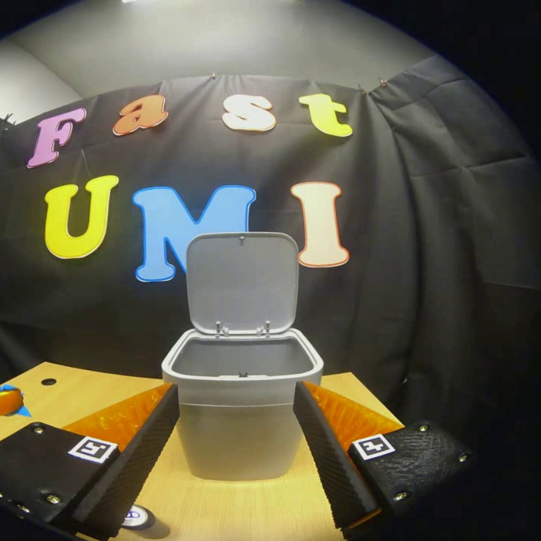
far object the lid vs the bin ... lid
the lid width, estimated (millimetres) ... 198
real distance the bin seen at column 237, row 431 to the lid seen at column 242, row 281 (millimetres) ... 275
